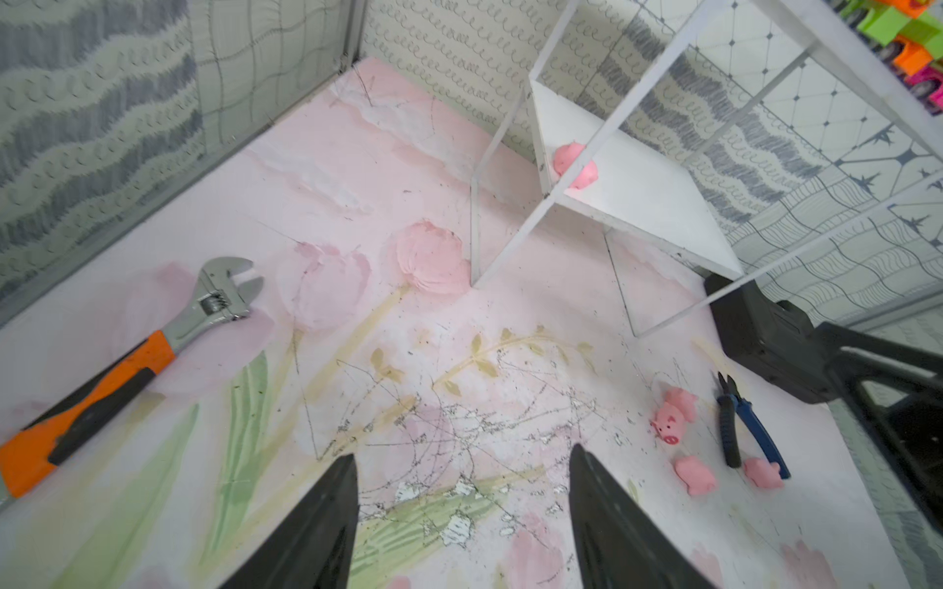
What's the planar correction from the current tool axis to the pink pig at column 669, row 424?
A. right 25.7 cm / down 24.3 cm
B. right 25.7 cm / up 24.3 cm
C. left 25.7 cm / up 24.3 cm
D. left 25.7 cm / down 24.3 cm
A
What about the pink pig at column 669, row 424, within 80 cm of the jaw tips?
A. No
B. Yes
B
